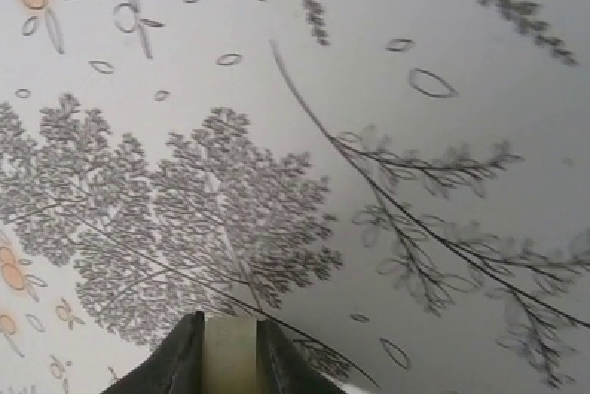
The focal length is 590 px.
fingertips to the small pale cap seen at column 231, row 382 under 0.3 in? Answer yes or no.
No
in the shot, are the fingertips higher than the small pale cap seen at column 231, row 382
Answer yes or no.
Yes
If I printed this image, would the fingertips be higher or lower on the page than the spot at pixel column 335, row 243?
Lower
